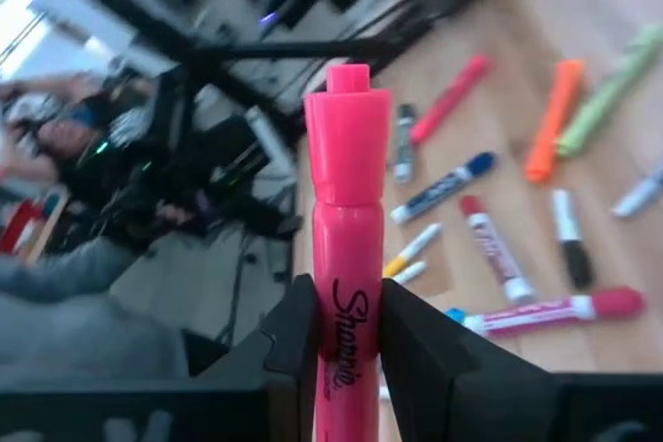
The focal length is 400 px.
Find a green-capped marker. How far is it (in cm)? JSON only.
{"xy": [639, 59], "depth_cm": 32.3}
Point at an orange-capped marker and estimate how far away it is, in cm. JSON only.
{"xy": [567, 80], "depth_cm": 35.9}
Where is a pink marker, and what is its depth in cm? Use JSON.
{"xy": [480, 63], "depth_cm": 46.2}
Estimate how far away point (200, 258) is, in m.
2.91
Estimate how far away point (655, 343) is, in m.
0.25
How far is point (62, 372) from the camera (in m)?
0.60
